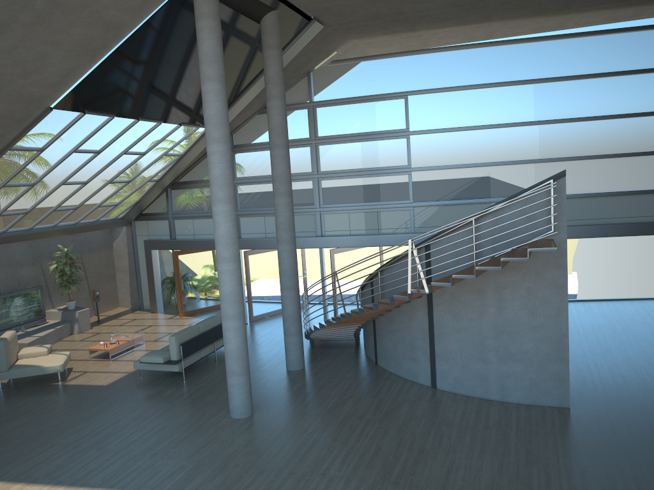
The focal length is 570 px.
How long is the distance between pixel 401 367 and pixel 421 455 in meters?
3.01

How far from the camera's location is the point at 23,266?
15.3 m

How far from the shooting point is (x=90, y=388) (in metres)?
11.0

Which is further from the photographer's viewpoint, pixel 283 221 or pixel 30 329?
pixel 30 329

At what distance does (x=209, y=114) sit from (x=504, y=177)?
7936mm

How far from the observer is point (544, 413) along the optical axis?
8.56m

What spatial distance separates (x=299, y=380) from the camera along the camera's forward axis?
35.1 ft

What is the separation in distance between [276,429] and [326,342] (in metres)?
4.61

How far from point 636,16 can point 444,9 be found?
5169 mm

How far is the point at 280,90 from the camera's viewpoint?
10735 millimetres

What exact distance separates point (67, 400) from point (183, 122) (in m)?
6.47

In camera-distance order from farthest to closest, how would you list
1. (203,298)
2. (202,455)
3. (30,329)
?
1. (203,298)
2. (30,329)
3. (202,455)

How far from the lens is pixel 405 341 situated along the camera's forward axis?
10301 millimetres

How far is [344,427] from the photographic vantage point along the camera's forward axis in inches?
337

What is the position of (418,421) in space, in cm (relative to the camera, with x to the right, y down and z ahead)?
(138, 268, 858)

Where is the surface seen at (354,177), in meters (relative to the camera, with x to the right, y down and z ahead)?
(0.71, -1.74, 14.53)

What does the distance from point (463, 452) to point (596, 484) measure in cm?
162

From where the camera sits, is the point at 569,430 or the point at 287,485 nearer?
the point at 287,485

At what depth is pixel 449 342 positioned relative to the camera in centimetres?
952

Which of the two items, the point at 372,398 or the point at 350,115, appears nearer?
the point at 372,398

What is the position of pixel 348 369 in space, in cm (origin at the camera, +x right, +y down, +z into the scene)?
(42, 245, 1113)

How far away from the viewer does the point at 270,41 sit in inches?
417

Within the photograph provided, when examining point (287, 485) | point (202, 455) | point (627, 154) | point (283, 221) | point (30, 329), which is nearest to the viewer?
point (287, 485)
